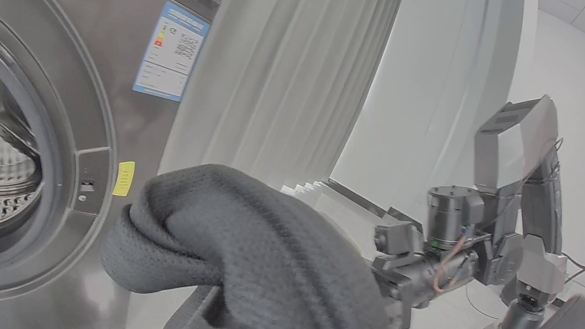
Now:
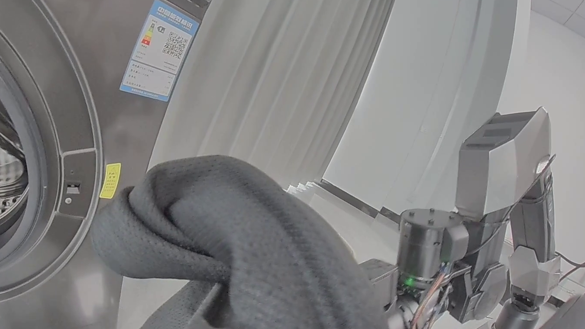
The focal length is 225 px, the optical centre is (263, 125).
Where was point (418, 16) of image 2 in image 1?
[426, 15]
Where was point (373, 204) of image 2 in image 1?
[380, 204]
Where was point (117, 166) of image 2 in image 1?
[130, 164]
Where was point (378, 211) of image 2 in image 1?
[385, 211]
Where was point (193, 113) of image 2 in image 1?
[202, 113]
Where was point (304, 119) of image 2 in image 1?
[312, 119]
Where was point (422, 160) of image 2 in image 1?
[430, 160]
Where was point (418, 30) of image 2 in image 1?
[426, 29]
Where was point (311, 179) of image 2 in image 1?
[319, 179]
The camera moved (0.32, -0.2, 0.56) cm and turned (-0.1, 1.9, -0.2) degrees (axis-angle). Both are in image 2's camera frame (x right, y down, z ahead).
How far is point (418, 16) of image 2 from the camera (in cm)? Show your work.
In image 1: (426, 15)
Lens distortion: too large to triangulate
Estimated depth ~ 199.7 cm
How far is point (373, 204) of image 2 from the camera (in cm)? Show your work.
In image 1: (380, 204)
Lens distortion: too large to triangulate
Estimated depth ~ 213.9 cm
